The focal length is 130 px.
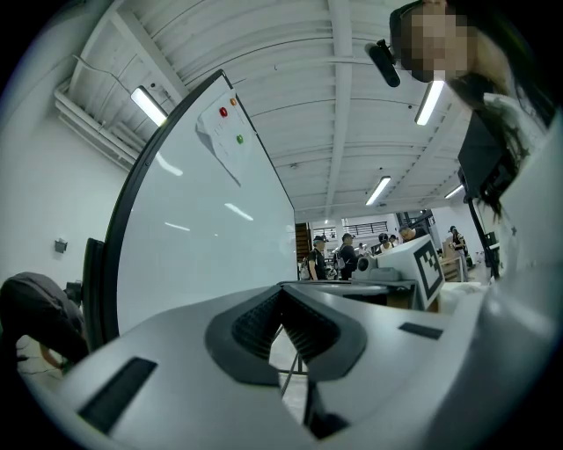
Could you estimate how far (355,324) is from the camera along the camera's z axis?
48mm

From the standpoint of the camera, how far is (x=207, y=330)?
1.79 inches

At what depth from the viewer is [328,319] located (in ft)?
0.183
